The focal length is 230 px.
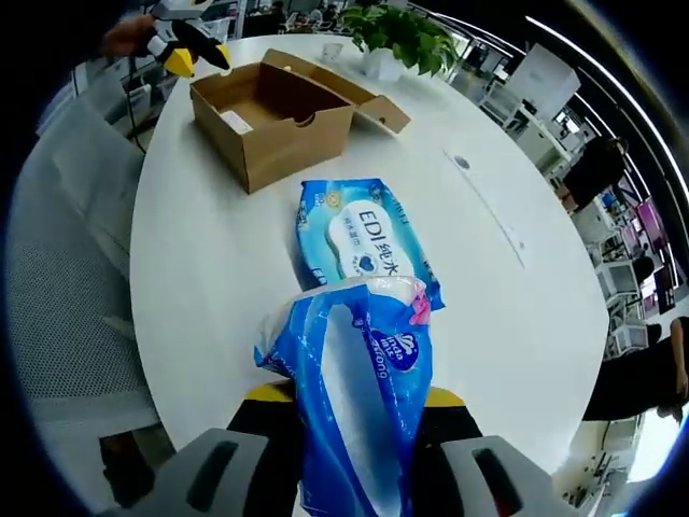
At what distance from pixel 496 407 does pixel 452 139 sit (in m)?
0.565

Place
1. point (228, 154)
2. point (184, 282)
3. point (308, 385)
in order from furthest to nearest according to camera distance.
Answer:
point (228, 154), point (184, 282), point (308, 385)

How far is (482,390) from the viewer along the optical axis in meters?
0.230

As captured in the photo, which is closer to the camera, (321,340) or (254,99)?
(321,340)

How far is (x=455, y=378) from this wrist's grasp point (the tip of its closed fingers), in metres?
0.159

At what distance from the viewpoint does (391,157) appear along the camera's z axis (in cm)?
34.5

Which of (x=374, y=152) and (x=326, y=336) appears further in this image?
(x=374, y=152)

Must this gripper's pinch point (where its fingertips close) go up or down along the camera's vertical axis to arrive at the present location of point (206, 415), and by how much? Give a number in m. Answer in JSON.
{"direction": "down", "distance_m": 0.075}

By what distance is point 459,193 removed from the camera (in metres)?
0.359

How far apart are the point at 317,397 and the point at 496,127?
1100 millimetres

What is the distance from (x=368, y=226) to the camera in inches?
9.04

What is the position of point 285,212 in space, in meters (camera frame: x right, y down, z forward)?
(-0.081, -0.075, 0.253)

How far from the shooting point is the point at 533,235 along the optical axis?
1.301ft

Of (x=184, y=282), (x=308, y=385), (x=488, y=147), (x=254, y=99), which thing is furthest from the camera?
(x=488, y=147)

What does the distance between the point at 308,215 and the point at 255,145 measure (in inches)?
3.87

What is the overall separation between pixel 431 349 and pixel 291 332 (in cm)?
5.5

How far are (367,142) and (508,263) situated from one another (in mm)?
321

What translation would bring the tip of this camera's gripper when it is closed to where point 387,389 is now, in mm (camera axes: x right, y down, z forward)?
(-1, -17, -58)

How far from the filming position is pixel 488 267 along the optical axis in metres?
0.307

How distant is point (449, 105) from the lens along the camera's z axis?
0.596m

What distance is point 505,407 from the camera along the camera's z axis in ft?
0.744

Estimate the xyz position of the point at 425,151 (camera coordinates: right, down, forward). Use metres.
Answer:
(0.140, -0.247, 0.387)

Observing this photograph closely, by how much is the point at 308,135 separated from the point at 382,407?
0.913 feet

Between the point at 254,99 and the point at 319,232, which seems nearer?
the point at 319,232

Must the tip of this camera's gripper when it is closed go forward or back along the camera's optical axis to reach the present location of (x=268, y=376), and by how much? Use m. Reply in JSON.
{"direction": "forward", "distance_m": 0.057}

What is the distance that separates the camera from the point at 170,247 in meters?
0.199

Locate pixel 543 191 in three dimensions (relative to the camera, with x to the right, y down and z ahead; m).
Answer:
(0.653, -0.296, 0.549)
